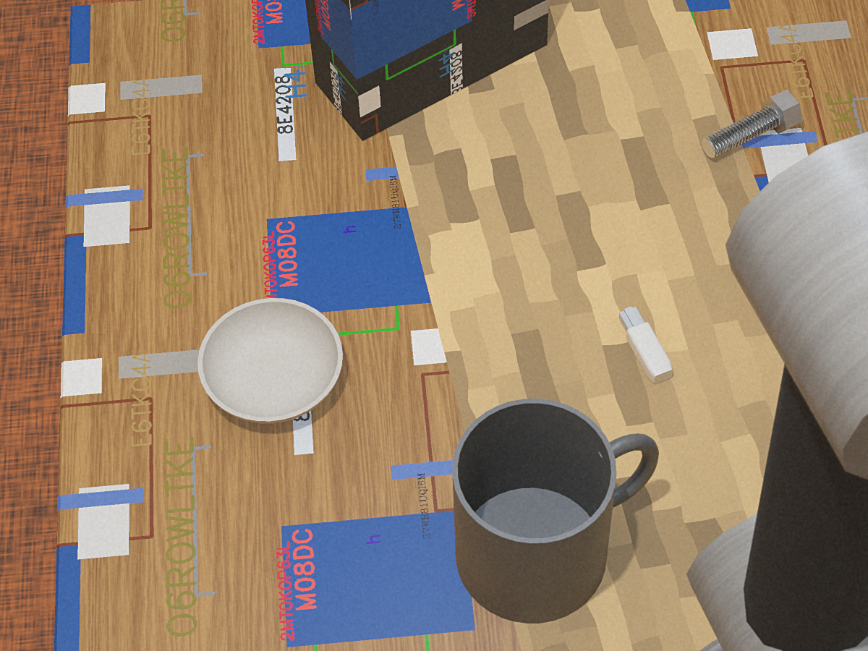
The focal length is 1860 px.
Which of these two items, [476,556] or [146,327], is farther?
[146,327]

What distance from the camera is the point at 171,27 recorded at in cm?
136.6

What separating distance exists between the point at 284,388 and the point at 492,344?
0.452 ft

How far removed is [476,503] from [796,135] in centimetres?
36.9

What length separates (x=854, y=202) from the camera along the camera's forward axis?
25.49 inches

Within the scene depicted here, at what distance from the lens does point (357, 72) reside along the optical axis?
124.2cm

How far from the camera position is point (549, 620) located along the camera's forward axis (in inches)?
43.34

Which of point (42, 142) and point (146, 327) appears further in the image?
point (42, 142)

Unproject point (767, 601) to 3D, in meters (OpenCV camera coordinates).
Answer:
(0.152, 0.126, 0.852)

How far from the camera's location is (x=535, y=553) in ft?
3.356

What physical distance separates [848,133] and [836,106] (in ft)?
0.081

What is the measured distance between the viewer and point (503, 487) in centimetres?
113.9

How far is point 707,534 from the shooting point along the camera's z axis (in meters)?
1.130

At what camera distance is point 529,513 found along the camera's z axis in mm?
1136

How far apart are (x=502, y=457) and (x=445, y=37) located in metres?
0.321

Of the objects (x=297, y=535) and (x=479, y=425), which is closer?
(x=479, y=425)

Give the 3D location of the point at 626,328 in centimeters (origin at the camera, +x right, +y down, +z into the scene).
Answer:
(12.4, 0.2, 120.5)
